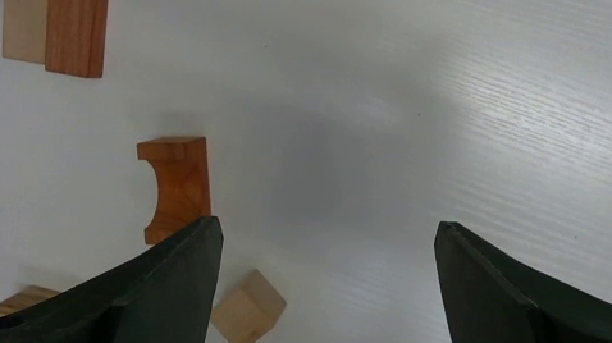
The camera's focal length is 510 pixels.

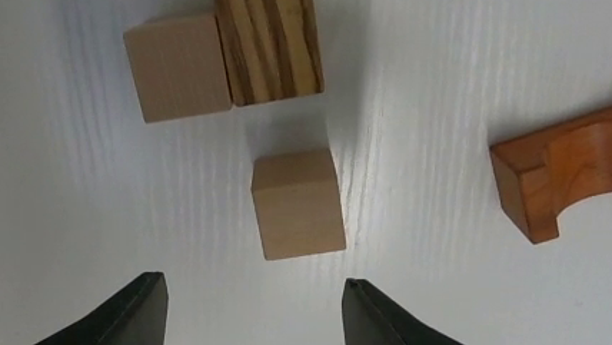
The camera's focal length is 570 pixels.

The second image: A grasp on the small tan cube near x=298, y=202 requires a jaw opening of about 29 millimetres.
